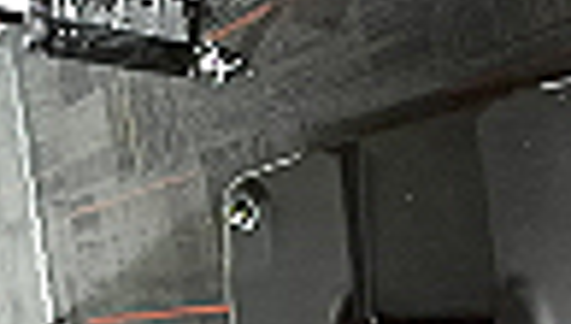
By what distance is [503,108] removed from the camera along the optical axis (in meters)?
0.549

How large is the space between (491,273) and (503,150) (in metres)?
0.143

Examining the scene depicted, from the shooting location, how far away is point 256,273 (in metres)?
0.779

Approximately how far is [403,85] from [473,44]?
145mm

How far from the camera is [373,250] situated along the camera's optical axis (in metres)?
0.680

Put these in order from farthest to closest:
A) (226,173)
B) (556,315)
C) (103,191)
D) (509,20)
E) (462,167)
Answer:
1. (103,191)
2. (226,173)
3. (509,20)
4. (462,167)
5. (556,315)

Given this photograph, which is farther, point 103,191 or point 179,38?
point 103,191

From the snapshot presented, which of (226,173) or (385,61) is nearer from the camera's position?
(385,61)

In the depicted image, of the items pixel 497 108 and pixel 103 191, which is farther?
pixel 103 191

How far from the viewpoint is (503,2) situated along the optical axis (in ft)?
2.650

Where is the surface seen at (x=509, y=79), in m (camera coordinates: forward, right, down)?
(0.808, 0.364, -0.134)

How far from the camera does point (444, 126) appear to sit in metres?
0.643

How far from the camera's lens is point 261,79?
1.144 meters

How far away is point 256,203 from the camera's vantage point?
780 mm

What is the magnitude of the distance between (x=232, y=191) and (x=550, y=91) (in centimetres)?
48.1

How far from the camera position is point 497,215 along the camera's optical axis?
542 mm

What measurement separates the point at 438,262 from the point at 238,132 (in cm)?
67.8

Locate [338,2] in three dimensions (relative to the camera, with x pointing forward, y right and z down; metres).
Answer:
(1.007, 0.106, -0.313)

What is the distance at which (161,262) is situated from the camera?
1.400m

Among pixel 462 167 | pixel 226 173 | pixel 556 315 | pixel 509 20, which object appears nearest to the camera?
pixel 556 315

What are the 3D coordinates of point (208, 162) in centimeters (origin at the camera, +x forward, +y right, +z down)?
(126.5, -18.2, 0.0)

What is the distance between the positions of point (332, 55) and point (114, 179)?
81.7cm

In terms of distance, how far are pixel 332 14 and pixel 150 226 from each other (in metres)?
0.774
